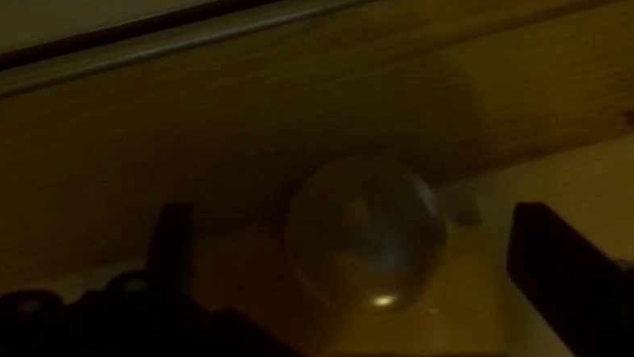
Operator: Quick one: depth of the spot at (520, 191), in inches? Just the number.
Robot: 9.6
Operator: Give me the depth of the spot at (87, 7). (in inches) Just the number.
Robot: 9.1
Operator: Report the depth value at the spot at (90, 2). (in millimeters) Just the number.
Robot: 231
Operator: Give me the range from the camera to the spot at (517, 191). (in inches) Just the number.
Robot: 9.5
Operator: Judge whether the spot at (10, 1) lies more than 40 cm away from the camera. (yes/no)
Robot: No
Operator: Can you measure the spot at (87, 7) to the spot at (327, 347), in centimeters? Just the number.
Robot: 16.3
